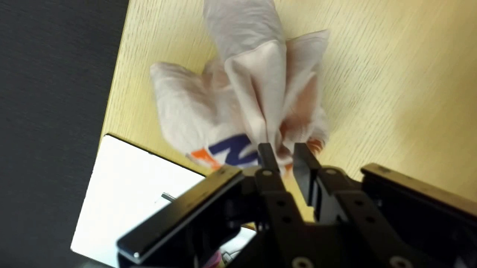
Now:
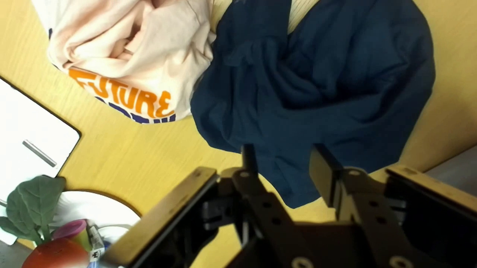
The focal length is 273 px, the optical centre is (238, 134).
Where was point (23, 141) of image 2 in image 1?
[162, 194]
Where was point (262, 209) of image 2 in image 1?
on the gripper
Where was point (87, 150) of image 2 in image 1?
hidden
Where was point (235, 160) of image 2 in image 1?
hidden
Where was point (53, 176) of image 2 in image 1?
hidden
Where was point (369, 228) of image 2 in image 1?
on the gripper
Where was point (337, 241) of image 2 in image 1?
on the gripper
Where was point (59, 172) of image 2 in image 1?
hidden
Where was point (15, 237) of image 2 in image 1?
out of view
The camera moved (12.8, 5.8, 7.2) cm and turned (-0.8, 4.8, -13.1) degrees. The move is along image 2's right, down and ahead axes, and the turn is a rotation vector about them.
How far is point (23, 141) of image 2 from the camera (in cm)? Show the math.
Match in image 1: (162, 194)
Lens distortion: small
Corrected for the turn = (162, 194) rotated by (0.8, -4.8, 13.1) degrees = (125, 170)
Parallax in x = 125 - 23 = 102 px
Pixels from centre = 125 - 238 = -113 px
Depth = (focal length * move right - pixels from centre * move ahead) / parallax = (273 * 12.8 - (-113) * 7.2) / 102 = (3494.4 - (-813.6)) / 102 = 4308 / 102 = 42.2 cm
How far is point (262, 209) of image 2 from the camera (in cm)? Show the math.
Match in image 1: it moves with the camera, so can't triangulate
Depth: about 9.3 cm
